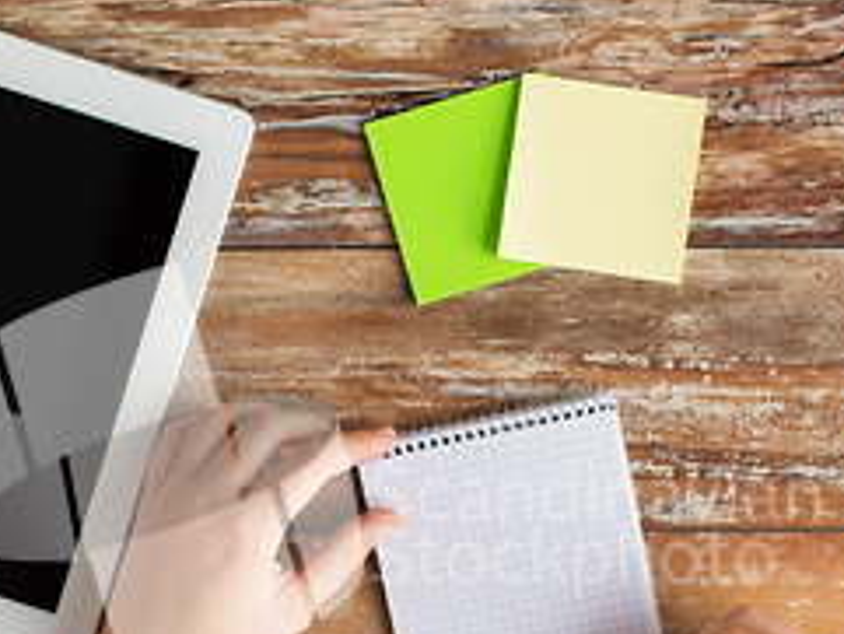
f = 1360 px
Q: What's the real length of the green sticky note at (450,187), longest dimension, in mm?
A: About 81 millimeters.
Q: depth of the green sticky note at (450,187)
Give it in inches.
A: 22.2 inches.
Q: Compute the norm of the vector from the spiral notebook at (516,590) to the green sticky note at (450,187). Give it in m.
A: My estimate is 0.170 meters.
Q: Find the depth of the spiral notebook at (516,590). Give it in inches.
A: Roughly 22.5 inches from the viewpoint.
